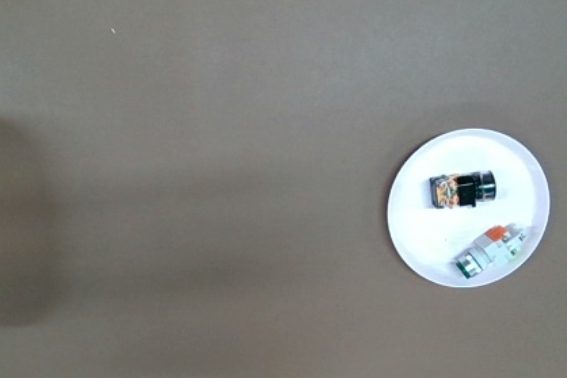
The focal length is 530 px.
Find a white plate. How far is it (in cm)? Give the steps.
Location: (430, 236)
Opposite edges: (388, 207), (548, 207)
Apparent size = 548 - 388 = 160 px
Actual size ≈ 18.4 cm
Depth = focal length · actual size / apparent size = 530 · 18.4 / 160 = 61.0 cm
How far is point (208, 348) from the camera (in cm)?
65.7
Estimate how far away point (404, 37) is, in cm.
57.3
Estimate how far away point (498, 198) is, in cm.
60.4
